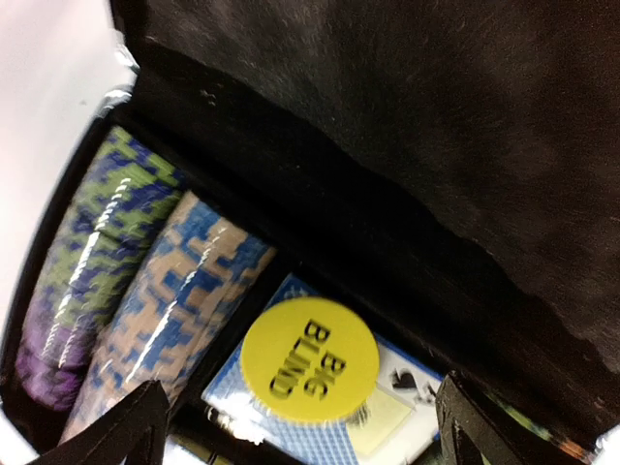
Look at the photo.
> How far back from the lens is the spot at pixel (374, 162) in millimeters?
Looks like 99 millimetres.
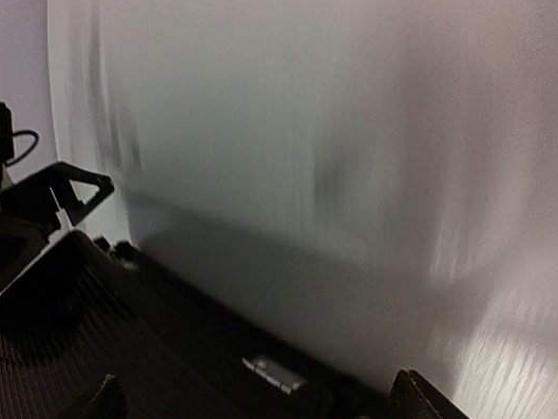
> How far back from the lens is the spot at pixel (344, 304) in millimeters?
Looks like 145 millimetres.
